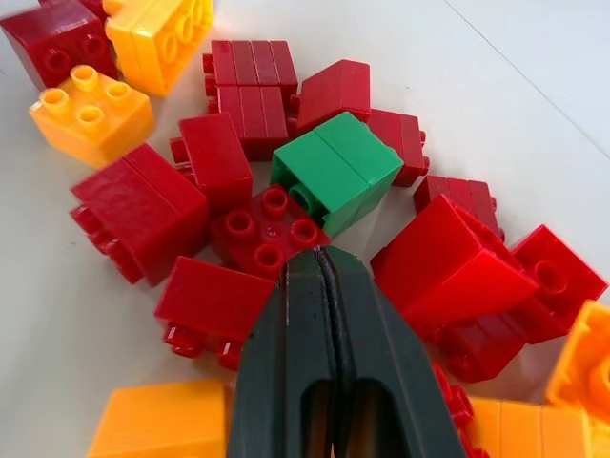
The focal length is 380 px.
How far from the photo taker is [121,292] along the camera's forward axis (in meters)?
0.12

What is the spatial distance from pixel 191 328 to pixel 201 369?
26 mm

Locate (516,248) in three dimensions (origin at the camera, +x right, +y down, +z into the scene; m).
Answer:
(0.076, 0.007, 0.131)

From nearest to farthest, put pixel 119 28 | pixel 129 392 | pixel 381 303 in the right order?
pixel 381 303, pixel 129 392, pixel 119 28

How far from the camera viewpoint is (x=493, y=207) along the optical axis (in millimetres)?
145

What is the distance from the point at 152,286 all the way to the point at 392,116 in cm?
11.6

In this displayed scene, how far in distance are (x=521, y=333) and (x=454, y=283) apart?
0.04 m

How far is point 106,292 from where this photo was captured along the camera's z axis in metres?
0.12

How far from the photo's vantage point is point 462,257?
0.320 ft

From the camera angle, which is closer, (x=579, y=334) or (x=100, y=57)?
(x=579, y=334)

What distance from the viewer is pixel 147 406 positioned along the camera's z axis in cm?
9.2

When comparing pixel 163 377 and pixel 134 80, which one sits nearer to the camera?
pixel 163 377

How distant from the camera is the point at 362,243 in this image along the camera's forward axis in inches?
5.73

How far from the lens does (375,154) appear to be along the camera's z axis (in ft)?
0.42

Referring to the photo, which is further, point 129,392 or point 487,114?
point 487,114

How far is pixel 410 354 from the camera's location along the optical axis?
0.200 ft

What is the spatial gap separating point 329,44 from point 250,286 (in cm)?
16.1

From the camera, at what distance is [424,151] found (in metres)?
0.18

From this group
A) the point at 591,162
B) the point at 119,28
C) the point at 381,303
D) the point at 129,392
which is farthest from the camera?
the point at 591,162

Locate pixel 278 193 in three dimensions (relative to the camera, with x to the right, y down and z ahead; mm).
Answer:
(-7, -12, 124)

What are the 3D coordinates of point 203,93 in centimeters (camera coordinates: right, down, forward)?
(-4.3, -6.1, 16.8)

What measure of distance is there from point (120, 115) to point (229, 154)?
0.05 meters
